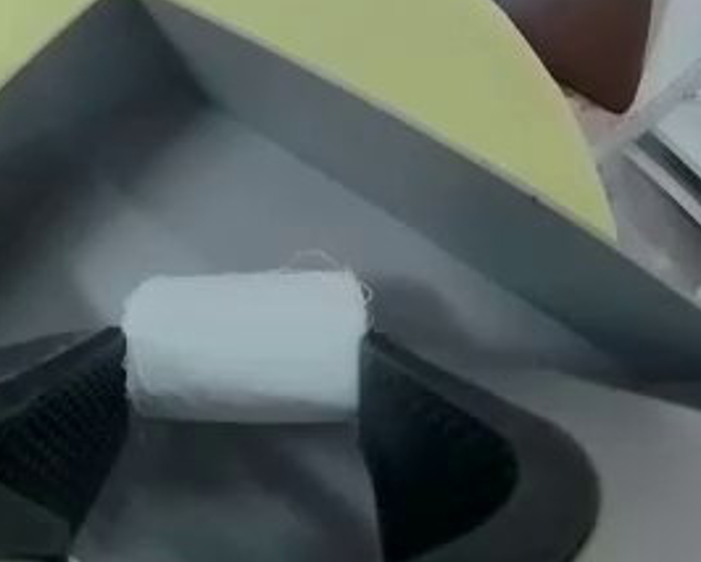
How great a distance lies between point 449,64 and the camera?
0.529ft

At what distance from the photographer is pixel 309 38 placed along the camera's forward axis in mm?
159

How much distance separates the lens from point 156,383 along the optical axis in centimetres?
9.4

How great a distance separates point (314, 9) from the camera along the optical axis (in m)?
0.161

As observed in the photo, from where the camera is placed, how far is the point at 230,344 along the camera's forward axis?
9.6 centimetres

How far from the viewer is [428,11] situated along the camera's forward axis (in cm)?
16.5

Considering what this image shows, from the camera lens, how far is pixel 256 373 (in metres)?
0.097

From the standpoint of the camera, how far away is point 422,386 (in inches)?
3.33

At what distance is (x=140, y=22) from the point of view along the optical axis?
0.113 metres
